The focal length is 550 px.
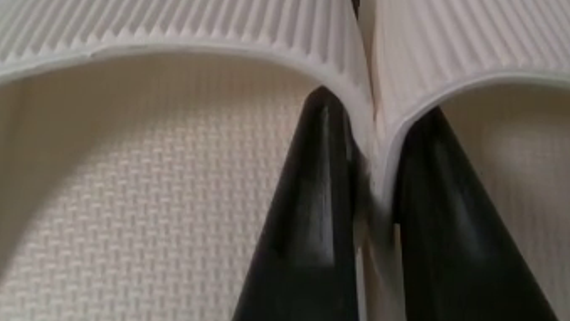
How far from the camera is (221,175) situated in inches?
5.31

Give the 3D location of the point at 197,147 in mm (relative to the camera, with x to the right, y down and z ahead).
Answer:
(-22, -4, 140)

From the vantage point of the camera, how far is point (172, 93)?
0.145 metres

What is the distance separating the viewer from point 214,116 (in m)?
0.143

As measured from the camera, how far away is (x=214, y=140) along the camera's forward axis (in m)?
0.140

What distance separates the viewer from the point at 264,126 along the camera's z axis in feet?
0.462

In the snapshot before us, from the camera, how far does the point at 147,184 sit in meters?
0.133

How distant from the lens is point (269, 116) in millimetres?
141

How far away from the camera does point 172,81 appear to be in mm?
145

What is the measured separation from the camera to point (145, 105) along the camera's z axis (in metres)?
0.145
